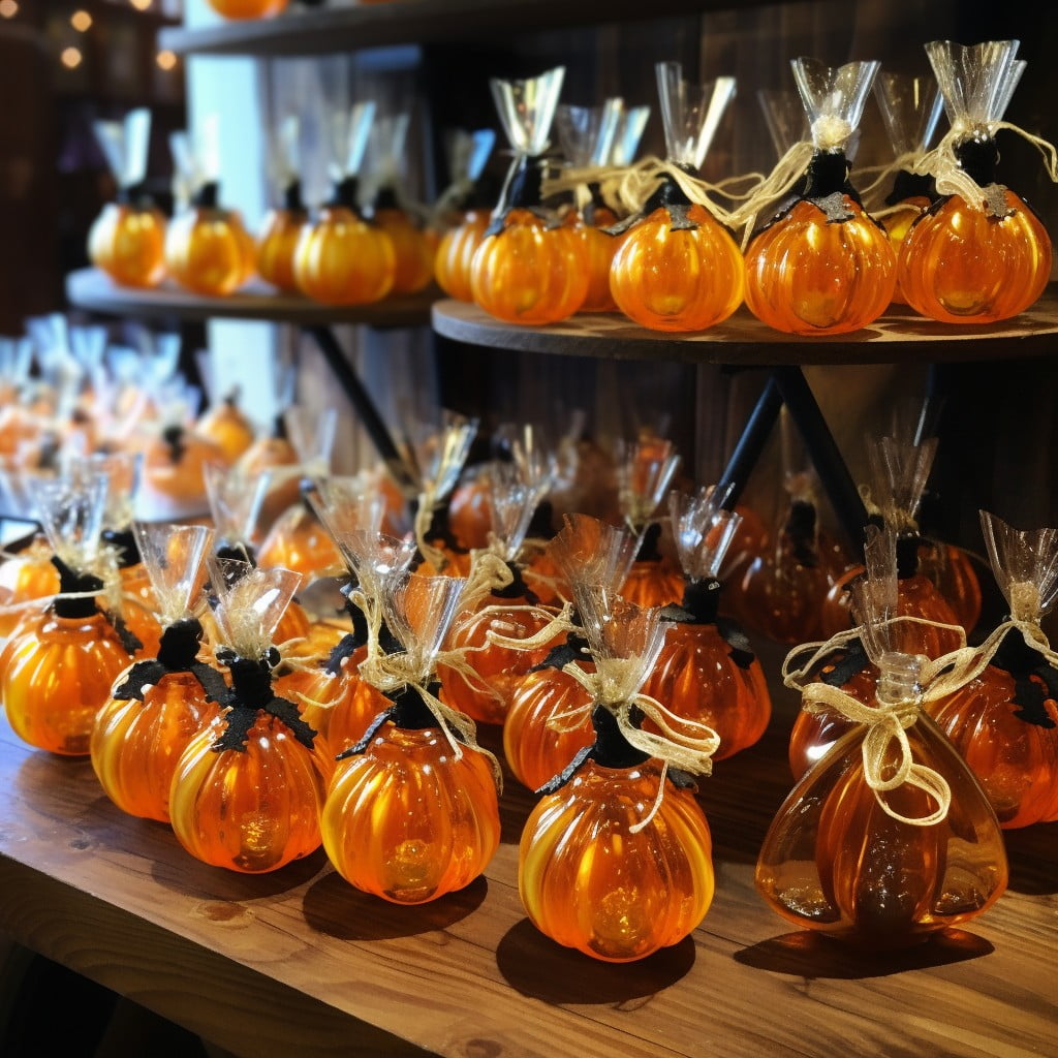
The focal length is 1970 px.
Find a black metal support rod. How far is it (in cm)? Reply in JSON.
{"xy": [823, 452], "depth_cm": 101.2}
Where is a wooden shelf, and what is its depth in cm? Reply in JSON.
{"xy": [240, 304], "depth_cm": 126.3}
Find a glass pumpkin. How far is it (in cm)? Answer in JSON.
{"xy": [982, 212], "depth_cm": 88.8}
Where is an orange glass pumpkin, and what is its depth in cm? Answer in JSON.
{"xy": [882, 849], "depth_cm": 82.7}
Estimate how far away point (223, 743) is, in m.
0.881
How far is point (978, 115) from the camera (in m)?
0.905
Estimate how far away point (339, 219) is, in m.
1.233
